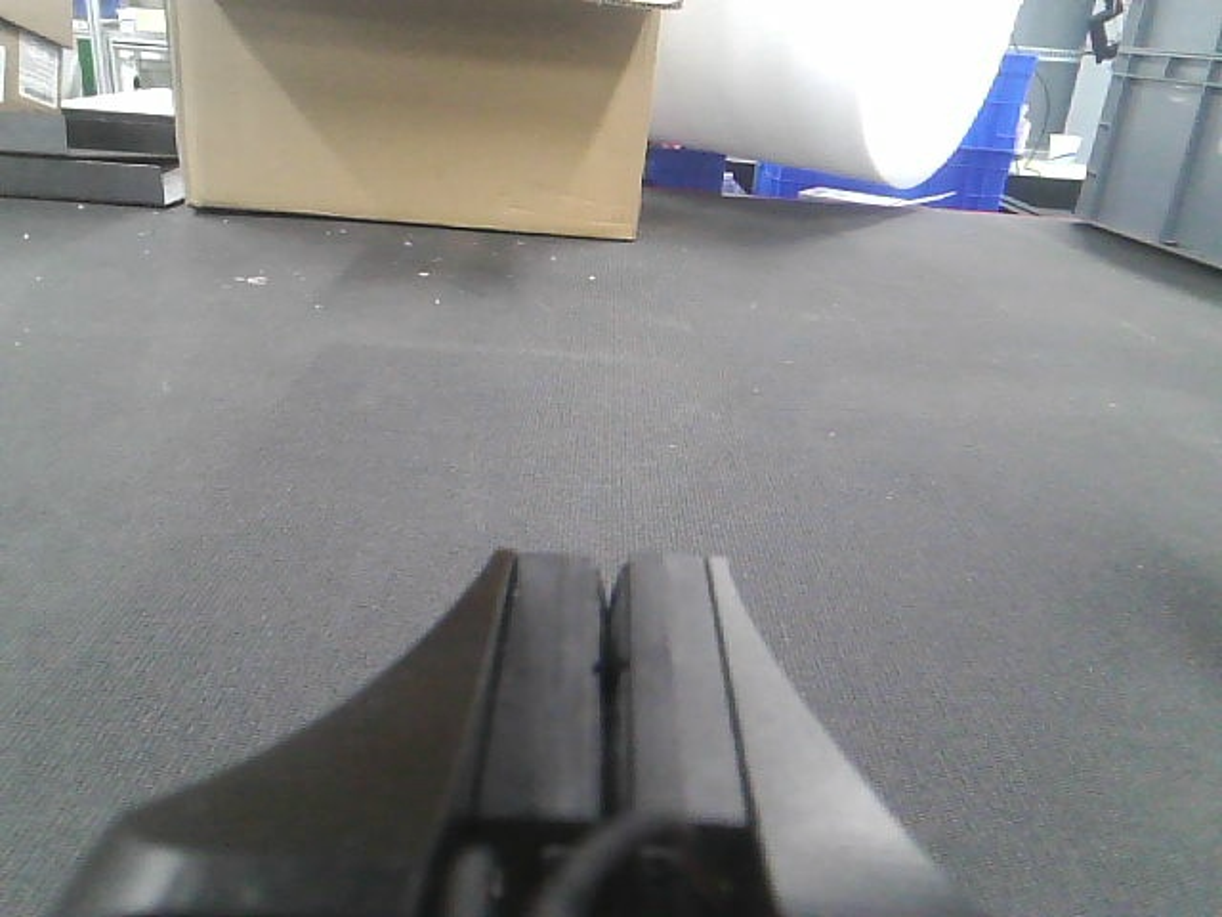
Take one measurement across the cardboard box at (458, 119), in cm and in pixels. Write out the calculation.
Physical size ≈ 44.5 cm
Opposite edges: (180, 119), (648, 119)
Apparent size = 648 - 180 = 468 px
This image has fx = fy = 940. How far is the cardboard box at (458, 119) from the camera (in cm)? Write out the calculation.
Distance from the camera = focal length · physical size / apparent size = 940 · 44.5 / 468 = 89.4 cm
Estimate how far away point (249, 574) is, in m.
0.360
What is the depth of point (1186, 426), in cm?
60.1
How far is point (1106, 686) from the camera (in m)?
0.341
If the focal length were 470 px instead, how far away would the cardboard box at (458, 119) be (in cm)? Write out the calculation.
Distance from the camera = focal length · physical size / apparent size = 470 · 44.5 / 468 = 44.7 cm
